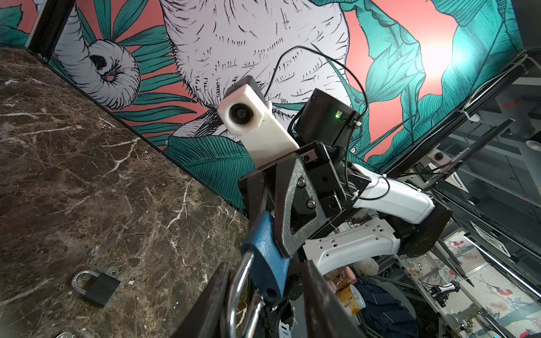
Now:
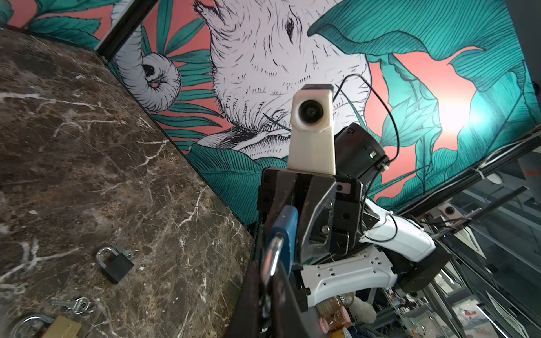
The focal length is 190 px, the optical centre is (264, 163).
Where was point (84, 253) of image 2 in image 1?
[56, 284]
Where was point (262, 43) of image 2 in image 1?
[223, 7]
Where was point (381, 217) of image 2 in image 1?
[373, 179]
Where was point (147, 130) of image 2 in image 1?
[111, 131]
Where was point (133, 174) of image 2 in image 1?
[102, 183]
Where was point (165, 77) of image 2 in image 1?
[120, 66]
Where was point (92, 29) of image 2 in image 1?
[14, 21]
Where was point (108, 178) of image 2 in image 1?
[71, 194]
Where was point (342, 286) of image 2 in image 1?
[346, 256]
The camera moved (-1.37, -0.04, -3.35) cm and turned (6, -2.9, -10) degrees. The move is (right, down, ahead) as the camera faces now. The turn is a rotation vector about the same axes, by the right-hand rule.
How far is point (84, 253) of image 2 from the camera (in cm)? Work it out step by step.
Match in image 1: (56, 284)
Lens distortion: small, but non-square pixels can throw off triangulation
Depth ~ 26.6 cm
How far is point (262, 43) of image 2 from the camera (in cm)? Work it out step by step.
Match in image 1: (223, 7)
Lens distortion: small, but non-square pixels can throw off triangulation
Depth ~ 57.2 cm
